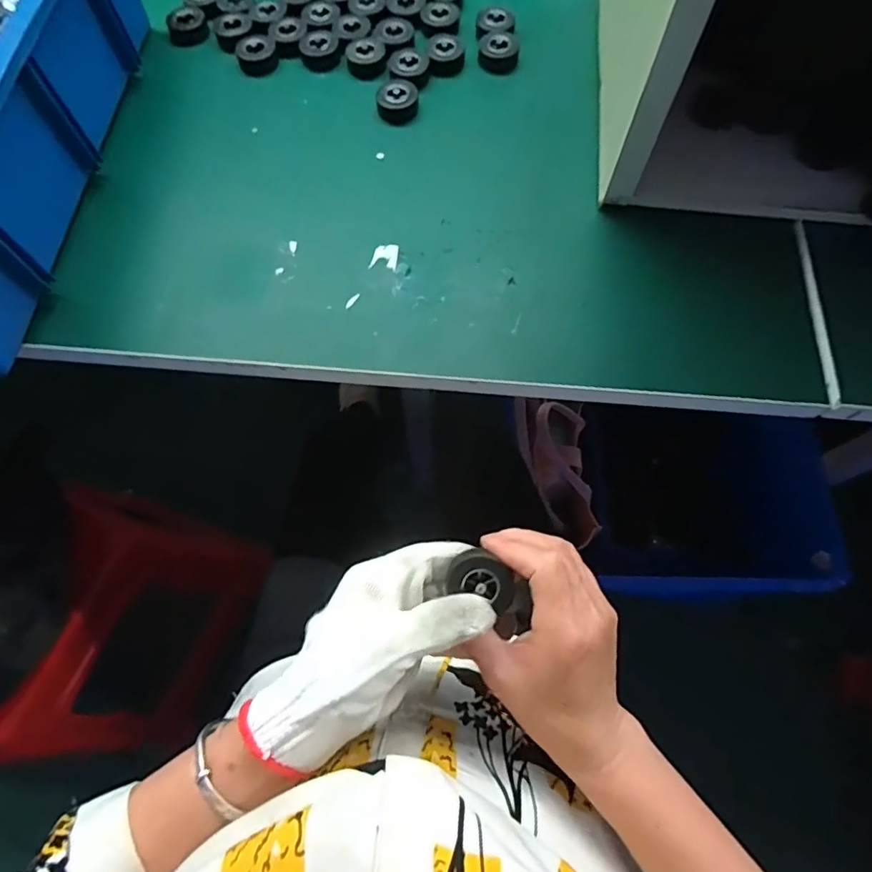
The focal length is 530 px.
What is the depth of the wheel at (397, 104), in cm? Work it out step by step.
Endpoints: (397, 78), (397, 125)
True span ≈ 4.3 cm
Apparent span = 125 - 78 = 47 px
Depth = focal length * true span / apparent span = 530 * 4.3 / 47 = 48.5 cm
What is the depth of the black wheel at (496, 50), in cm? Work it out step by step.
Endpoints: (498, 32), (498, 74)
True span ≈ 4.1 cm
Apparent span = 74 - 32 = 42 px
Depth = focal length * true span / apparent span = 530 * 4.1 / 42 = 51.7 cm
